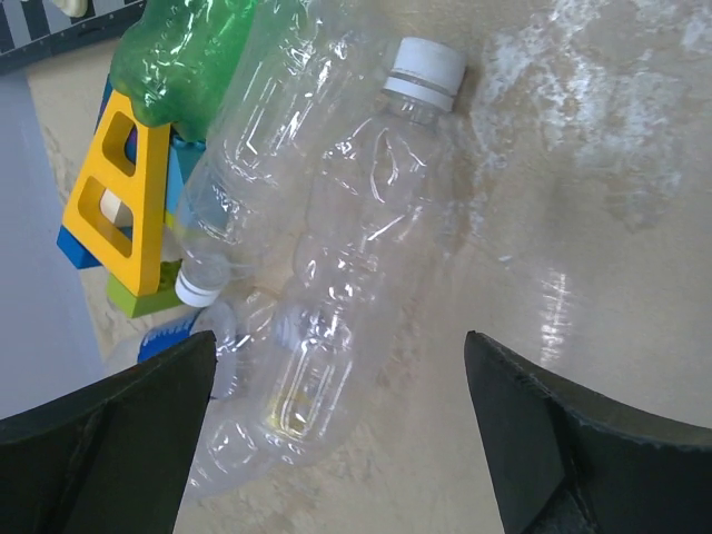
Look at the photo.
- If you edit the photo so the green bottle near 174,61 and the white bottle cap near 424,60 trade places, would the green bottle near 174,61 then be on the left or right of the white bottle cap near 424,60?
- Right.
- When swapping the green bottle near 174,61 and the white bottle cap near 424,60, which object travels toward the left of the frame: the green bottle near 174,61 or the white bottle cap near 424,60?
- The white bottle cap.
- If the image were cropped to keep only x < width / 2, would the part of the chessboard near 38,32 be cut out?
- No.
